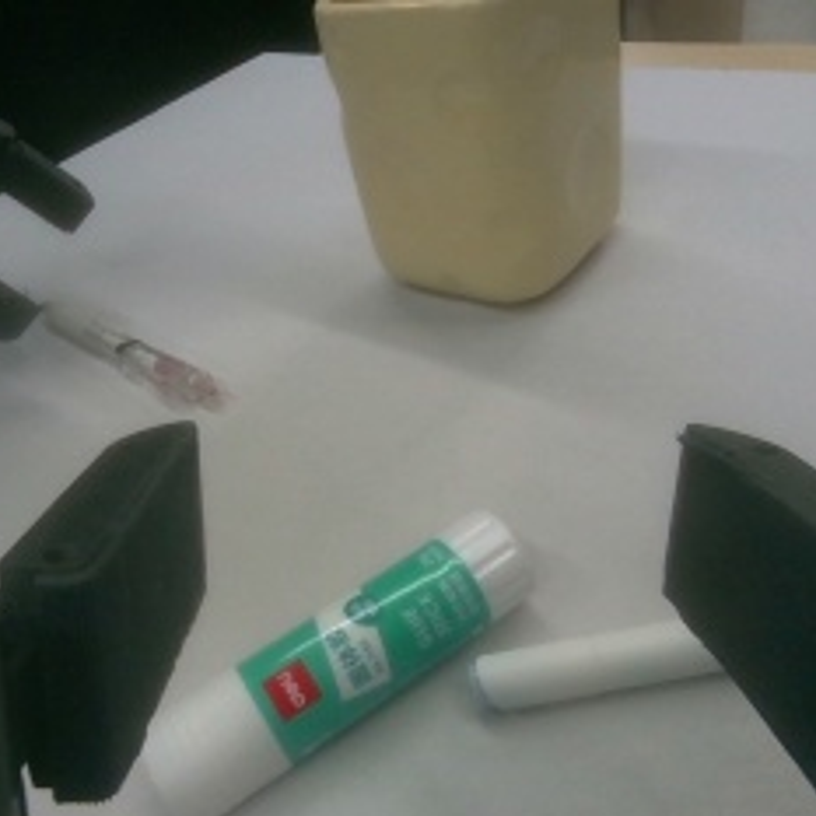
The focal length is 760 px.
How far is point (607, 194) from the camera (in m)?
0.29
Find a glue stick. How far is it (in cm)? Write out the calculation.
Location: (323, 674)
Edge pixels: (156, 788), (517, 547)
Size in the image = sqrt((517 - 156)**2 + (788 - 547)**2) = 434 px
True size ~ 9.5 cm
Depth = focal length * true size / size in the image = 760 * 9.5 / 434 = 16.6 cm
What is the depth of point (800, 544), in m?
0.08
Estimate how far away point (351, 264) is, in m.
0.34
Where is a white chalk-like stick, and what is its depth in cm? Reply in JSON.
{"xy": [572, 670], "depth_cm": 16.7}
